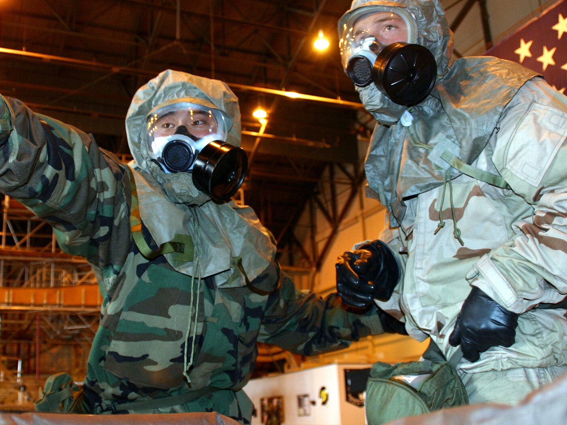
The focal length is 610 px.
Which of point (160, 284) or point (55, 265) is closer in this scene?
point (160, 284)

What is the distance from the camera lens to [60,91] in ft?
44.1

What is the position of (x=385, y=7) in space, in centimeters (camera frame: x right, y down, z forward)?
(39, -78, 235)

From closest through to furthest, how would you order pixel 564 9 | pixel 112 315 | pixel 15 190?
pixel 15 190, pixel 112 315, pixel 564 9

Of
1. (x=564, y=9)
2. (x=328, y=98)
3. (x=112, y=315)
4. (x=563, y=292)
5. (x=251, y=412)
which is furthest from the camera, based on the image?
(x=328, y=98)

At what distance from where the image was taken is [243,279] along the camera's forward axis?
9.53 feet

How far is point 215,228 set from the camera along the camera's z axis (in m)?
2.96

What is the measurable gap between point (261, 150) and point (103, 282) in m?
11.9

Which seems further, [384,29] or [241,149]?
[241,149]

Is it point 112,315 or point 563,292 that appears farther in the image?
point 112,315

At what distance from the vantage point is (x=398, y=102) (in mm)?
2166

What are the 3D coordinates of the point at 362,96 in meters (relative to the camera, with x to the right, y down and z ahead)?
(0.30, -0.45, 2.39)

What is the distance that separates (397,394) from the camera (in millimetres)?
1699

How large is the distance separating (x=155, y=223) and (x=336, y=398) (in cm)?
604

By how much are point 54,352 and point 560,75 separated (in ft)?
59.1

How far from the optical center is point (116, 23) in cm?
1309

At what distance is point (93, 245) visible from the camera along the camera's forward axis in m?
2.62

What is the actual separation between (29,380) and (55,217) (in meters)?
12.9

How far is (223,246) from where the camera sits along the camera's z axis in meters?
2.84

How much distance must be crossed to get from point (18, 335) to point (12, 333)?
492 millimetres

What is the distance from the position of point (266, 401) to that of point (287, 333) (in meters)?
7.39

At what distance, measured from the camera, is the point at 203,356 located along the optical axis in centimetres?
276

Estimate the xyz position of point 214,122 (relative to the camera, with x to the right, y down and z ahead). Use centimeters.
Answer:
(-34, -45, 303)
